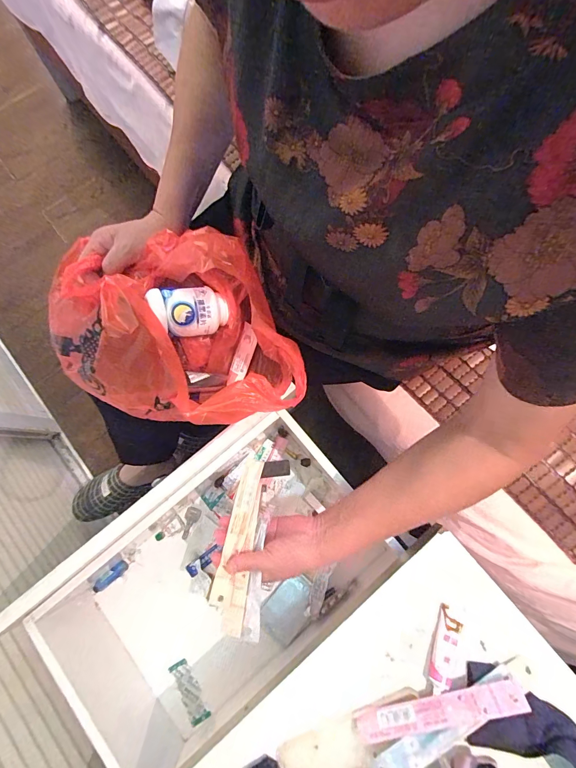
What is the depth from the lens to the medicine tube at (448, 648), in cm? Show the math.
Edge pixels: (444, 603), (444, 692)
True size parallel to the image plane ≈ 10.1 cm
Size in pixels = 692 - 603 = 89 px
Focal length ≈ 340 px
Depth = focal length * true size / size in pixels = 340 * 10.1 / 89 = 38.6 cm
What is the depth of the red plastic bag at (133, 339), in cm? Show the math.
Edge pixels: (53, 347), (299, 349)
True size parallel to the image plane ≈ 29.8 cm
Size in pixels = sqrt((299 - 53)^2 + (349 - 347)^2) = 246 px
Depth = focal length * true size / size in pixels = 340 * 29.8 / 246 = 41.2 cm
